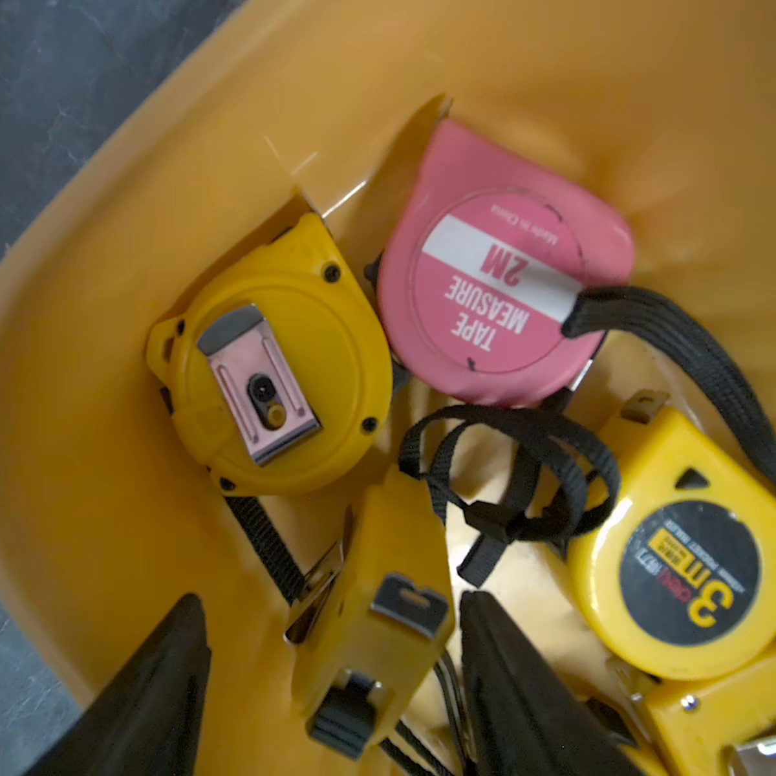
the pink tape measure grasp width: 4.7 centimeters
